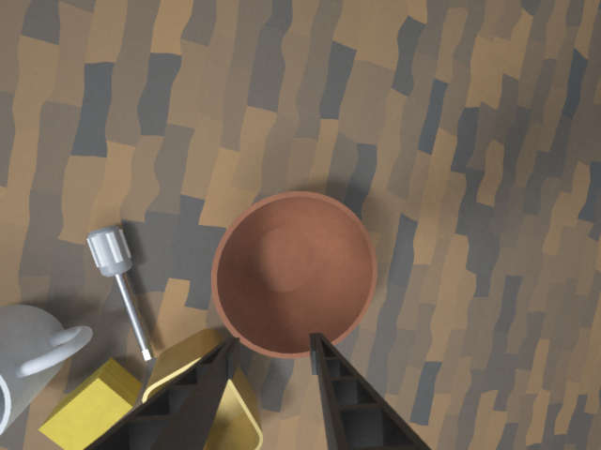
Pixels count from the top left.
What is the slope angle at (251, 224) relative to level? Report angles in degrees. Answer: 61
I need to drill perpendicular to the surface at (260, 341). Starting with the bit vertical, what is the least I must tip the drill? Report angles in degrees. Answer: 82
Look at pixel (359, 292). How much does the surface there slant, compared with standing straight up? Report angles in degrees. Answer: 11
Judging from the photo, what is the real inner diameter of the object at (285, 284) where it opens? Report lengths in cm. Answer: 13
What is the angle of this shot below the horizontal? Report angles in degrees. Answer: 75
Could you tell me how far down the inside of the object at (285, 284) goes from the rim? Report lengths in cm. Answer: 7
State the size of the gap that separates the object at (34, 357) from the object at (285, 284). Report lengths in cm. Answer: 10
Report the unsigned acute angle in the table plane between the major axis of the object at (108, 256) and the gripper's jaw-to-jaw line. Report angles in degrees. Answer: 78
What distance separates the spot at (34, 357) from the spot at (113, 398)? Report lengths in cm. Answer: 7
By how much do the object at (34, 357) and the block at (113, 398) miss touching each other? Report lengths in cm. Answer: 2
